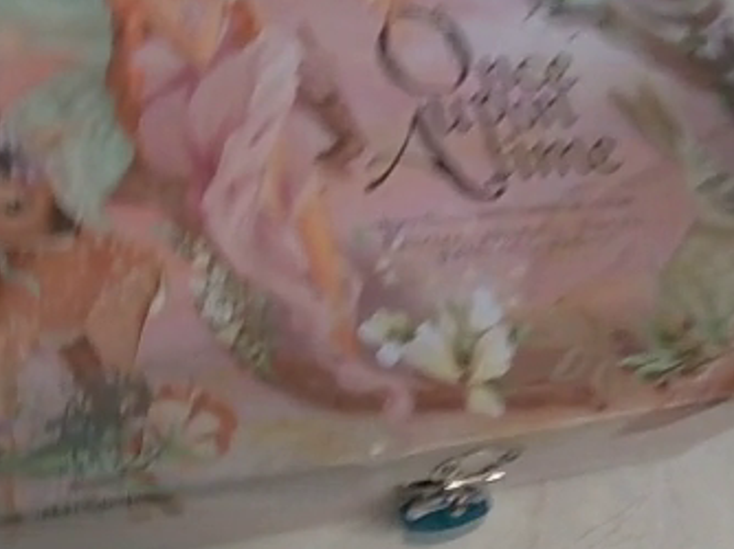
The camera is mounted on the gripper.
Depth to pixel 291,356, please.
Approximately 19.0 cm
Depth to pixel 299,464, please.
Approximately 17.9 cm
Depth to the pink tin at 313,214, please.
Approximately 20.9 cm
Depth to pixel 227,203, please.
Approximately 20.4 cm
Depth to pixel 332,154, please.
Approximately 21.8 cm
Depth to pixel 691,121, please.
Approximately 25.1 cm
